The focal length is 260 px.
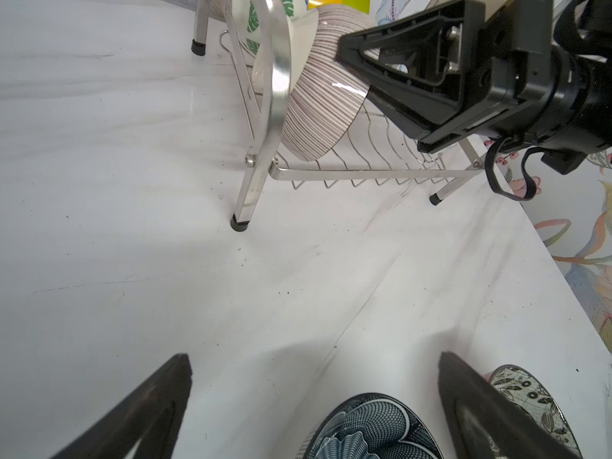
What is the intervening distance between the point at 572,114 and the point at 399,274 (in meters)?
0.196

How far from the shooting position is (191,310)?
7.79 inches

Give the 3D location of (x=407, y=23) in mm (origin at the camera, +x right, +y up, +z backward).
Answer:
(64, 121, -157)

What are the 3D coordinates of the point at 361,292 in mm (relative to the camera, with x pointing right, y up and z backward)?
(59, -61, -269)

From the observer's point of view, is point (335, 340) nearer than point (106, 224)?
No

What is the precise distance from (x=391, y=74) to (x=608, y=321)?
2.185 feet

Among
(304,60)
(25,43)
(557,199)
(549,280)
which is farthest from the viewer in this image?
(557,199)

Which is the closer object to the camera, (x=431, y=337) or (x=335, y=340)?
(x=335, y=340)

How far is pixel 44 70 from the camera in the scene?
0.231 metres

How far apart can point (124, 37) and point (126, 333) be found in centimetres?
29.1

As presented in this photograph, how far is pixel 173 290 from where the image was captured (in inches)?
7.85

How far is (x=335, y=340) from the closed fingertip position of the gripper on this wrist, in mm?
148

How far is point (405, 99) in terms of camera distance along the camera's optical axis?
16.1cm

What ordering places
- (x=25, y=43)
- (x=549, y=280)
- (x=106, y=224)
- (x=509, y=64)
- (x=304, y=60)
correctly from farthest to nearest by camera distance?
(x=549, y=280) → (x=25, y=43) → (x=106, y=224) → (x=304, y=60) → (x=509, y=64)

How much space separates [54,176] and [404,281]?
0.335 meters

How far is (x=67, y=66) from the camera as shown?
0.242 meters

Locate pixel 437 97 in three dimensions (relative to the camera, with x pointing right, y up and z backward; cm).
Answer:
(7.9, 7.4, -15.0)

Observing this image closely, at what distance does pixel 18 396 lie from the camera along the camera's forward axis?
0.147m

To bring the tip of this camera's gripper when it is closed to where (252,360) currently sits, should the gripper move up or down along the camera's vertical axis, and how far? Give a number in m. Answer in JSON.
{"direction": "down", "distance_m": 0.045}

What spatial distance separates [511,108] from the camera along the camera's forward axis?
0.138 m

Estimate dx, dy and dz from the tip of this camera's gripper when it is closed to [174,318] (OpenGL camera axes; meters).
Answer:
(-0.097, -0.011, -0.097)

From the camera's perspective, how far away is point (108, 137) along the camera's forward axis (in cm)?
22.9

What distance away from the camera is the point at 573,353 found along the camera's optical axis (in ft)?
1.249

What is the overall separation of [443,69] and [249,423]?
25.7cm

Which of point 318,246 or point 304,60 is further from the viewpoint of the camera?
point 318,246

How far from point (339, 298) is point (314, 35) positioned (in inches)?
8.09

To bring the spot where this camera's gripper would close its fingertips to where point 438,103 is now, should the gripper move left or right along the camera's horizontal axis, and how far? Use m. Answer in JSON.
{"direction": "right", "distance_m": 0.077}
